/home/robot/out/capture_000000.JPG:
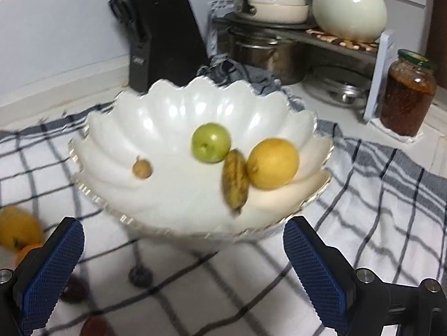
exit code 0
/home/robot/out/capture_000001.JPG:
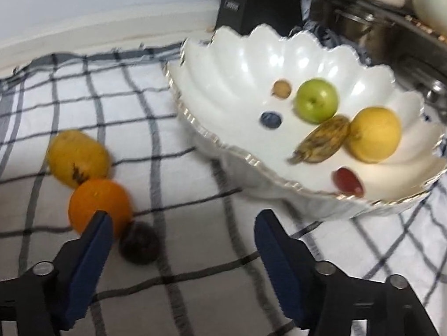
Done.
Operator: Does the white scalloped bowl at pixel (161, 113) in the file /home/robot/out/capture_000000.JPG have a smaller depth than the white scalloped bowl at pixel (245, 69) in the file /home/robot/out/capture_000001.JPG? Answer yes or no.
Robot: No.
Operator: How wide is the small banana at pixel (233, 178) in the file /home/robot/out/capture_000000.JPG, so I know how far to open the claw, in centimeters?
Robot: 3.0 cm.
